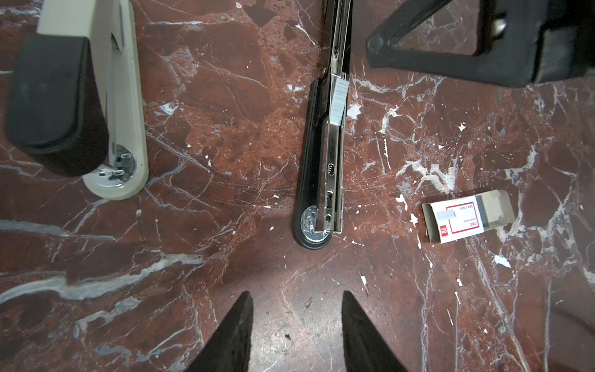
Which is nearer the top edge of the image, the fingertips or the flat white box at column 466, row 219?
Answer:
The flat white box at column 466, row 219
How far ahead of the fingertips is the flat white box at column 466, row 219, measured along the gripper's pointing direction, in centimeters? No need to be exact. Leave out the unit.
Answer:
12
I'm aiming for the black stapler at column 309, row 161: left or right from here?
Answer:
right
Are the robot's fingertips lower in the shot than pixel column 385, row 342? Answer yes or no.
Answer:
No
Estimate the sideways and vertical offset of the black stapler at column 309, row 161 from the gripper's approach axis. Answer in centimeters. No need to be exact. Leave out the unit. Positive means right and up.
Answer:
1, 2
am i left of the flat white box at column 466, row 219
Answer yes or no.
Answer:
Yes
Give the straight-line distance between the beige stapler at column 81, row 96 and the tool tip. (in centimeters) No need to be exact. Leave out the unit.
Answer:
14
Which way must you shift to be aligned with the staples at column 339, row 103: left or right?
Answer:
right
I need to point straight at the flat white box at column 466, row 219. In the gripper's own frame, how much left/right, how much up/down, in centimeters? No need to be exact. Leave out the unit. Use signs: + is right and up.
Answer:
19, -5
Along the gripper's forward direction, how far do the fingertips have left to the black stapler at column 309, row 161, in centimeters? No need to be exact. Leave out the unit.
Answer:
11
